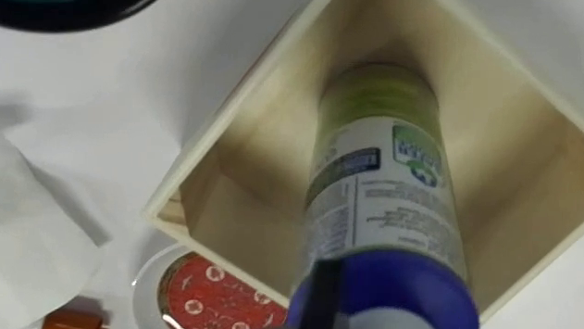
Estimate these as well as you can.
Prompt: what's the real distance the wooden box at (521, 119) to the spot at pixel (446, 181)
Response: 10 cm

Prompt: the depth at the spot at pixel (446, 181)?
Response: 21 cm

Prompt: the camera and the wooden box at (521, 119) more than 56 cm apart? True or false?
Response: false

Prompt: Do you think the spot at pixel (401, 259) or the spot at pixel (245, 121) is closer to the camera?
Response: the spot at pixel (401, 259)

